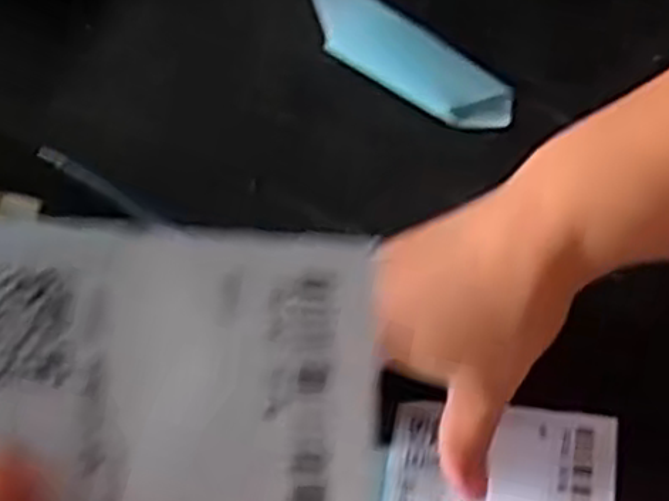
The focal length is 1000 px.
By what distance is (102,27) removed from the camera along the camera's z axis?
574mm

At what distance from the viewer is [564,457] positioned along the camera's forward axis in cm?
43.6

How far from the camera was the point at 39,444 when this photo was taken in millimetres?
227

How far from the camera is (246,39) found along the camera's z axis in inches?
21.75

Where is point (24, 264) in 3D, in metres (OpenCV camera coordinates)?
(-0.067, 0.003, 0.226)

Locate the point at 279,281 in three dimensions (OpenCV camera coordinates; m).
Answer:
(-0.012, 0.007, 0.234)

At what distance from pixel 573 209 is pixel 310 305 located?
16.6 centimetres

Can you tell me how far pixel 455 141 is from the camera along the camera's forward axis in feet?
1.711

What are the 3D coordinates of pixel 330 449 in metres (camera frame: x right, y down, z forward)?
(-0.001, 0.046, 0.231)

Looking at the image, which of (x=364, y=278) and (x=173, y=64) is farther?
(x=173, y=64)

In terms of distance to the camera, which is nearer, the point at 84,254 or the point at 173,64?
the point at 84,254

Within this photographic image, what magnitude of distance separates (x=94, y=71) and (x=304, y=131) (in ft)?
0.389

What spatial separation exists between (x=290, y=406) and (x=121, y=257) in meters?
0.050

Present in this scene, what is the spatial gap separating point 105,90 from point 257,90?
80mm

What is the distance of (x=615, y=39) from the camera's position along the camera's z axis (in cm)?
53.2

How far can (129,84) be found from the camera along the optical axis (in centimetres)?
54.6

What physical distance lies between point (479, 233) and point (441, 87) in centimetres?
16.9

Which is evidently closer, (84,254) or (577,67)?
(84,254)

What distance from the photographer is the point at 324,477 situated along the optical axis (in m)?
0.230

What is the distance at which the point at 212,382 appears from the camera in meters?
0.229

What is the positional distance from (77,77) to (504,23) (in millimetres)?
231
